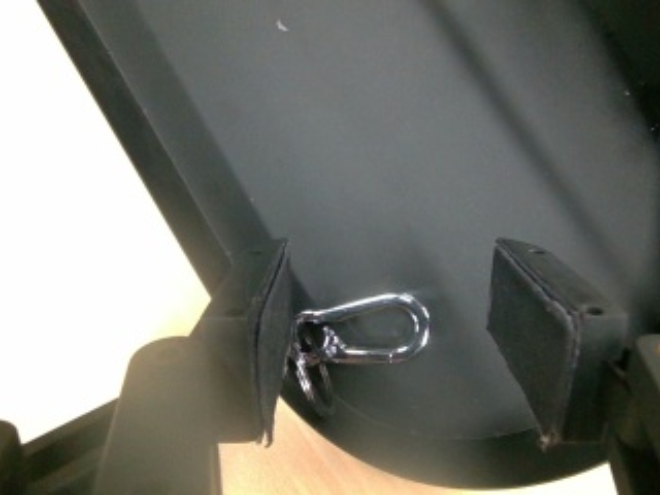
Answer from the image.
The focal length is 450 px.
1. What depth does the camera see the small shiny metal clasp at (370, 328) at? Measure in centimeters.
Around 15.3 cm
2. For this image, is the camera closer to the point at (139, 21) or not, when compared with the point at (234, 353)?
No
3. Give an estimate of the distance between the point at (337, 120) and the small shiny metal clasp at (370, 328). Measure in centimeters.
Around 7.2 cm
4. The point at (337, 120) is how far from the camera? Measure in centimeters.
Around 15.3 cm
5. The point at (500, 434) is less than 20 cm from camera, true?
Yes
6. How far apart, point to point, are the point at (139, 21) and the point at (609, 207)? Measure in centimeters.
Around 17.3 cm
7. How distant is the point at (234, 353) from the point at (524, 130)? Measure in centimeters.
Around 12.6 cm
